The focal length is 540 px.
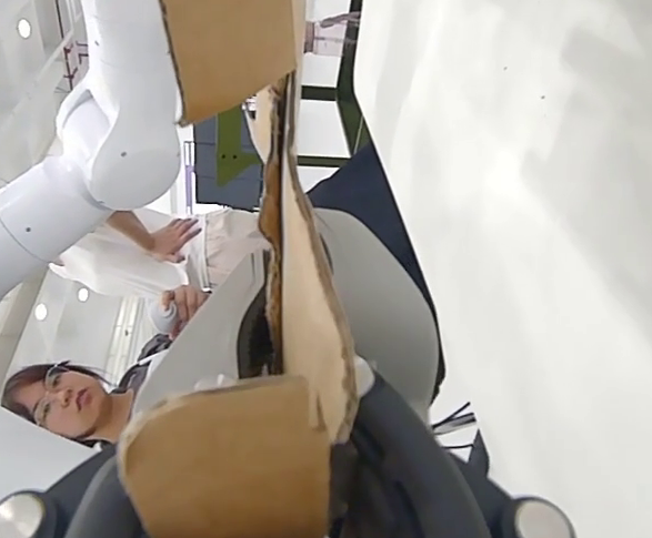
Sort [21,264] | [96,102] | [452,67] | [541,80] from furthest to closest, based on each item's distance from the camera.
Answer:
1. [21,264]
2. [96,102]
3. [452,67]
4. [541,80]

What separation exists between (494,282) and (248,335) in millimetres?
225

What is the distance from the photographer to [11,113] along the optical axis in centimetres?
616.5

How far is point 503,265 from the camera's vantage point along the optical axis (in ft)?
0.957

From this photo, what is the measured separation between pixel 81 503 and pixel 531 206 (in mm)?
240

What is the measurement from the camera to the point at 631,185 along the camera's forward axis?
7.60 inches

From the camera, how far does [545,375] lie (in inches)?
9.95

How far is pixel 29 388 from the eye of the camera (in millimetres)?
989

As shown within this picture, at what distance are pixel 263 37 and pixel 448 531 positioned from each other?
7.9 centimetres

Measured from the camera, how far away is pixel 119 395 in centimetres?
105.8

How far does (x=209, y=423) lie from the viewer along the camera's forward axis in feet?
0.210

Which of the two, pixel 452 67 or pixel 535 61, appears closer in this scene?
pixel 535 61

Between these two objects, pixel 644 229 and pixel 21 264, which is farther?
pixel 21 264

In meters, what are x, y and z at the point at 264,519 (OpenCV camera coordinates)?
(-0.008, 0.033, 0.069)

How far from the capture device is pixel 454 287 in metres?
0.363

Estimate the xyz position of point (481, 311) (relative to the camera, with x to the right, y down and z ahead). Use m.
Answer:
(0.090, 0.025, 0.320)

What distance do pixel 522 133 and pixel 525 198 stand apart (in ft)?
0.108

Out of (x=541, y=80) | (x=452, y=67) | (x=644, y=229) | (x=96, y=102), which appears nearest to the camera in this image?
(x=644, y=229)

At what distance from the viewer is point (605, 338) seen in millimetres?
210

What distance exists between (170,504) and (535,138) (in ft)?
0.798

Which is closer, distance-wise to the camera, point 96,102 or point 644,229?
point 644,229

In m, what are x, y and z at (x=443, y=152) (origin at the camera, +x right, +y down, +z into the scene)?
(0.081, -0.084, 0.378)

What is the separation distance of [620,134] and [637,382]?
0.299 ft
